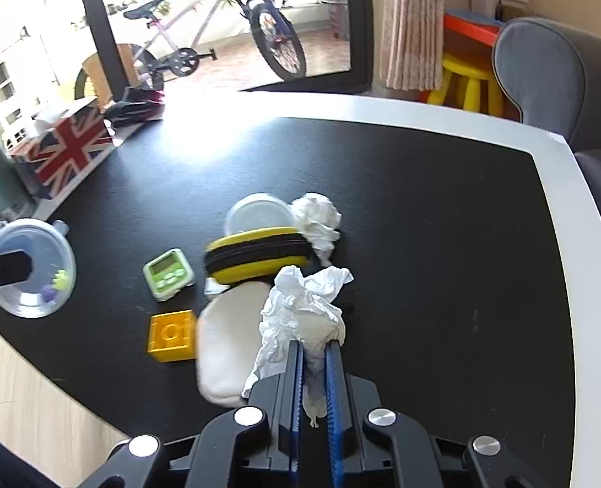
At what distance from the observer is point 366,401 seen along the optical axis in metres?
0.084

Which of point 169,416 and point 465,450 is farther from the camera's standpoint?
point 169,416

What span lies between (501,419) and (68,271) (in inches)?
11.58

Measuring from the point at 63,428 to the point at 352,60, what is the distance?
1752mm

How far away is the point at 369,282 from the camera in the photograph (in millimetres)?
266

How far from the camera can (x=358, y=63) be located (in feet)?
4.641

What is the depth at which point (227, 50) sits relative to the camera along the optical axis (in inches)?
59.20

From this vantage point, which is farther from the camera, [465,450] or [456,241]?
[456,241]

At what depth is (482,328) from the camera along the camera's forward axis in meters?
0.223

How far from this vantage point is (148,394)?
0.219 metres

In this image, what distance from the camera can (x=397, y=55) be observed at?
1149mm

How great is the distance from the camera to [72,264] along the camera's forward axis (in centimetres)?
17.1

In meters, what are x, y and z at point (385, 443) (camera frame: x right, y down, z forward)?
(0.020, 0.047, 0.069)

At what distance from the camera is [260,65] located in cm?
151.7

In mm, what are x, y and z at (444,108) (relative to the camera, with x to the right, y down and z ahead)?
(221, -214, 464)

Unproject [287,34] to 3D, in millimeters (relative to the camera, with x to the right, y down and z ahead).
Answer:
(-74, -1114, 1558)

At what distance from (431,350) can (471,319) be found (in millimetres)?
43

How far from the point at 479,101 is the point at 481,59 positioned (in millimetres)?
259

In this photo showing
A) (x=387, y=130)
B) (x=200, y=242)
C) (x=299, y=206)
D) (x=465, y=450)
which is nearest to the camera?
(x=465, y=450)

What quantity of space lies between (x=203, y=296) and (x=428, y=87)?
1.326 m

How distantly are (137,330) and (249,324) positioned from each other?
0.379 ft

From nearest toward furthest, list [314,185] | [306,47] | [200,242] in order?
[200,242], [314,185], [306,47]

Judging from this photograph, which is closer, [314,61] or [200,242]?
[200,242]
